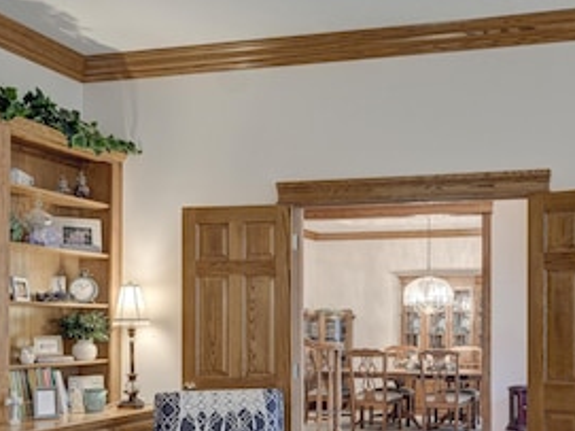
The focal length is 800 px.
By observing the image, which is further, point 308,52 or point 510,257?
point 510,257

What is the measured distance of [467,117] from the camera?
4.70 metres

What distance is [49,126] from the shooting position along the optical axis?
15.7 feet

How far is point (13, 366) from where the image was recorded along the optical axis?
455cm

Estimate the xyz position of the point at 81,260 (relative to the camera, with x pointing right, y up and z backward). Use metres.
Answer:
(-1.29, -0.30, -5.36)

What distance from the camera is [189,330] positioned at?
5.14m

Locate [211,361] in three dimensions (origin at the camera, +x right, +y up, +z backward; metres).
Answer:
(-0.47, -0.92, -5.09)

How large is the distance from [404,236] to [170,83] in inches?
257

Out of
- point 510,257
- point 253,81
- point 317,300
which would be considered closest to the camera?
point 253,81

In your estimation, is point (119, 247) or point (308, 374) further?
point (308, 374)

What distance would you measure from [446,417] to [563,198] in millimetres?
6026

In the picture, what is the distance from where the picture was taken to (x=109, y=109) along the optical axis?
562 centimetres

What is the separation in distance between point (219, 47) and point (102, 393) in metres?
2.24

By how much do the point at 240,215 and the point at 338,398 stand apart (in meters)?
2.20

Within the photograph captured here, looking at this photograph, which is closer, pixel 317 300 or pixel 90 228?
pixel 90 228

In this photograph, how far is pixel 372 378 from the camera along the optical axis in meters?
10.00

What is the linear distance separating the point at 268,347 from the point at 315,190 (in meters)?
1.01

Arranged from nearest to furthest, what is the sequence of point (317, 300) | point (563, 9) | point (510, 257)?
point (563, 9)
point (510, 257)
point (317, 300)

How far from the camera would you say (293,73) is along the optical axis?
517 cm

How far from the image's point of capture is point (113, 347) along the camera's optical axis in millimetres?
5282

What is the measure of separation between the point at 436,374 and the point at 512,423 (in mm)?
2225

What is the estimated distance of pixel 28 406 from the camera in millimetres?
4589

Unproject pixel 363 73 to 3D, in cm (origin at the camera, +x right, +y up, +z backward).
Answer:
(48, 85, -499)
